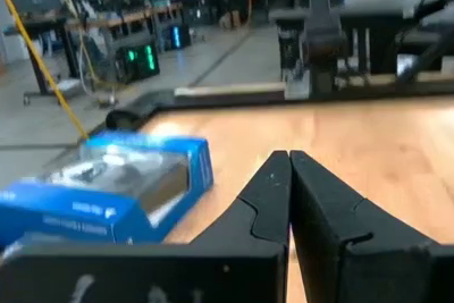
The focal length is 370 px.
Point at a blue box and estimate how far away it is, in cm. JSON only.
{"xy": [74, 205], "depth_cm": 34.9}
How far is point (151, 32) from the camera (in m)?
6.266
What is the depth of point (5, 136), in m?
3.491
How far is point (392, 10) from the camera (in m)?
1.016
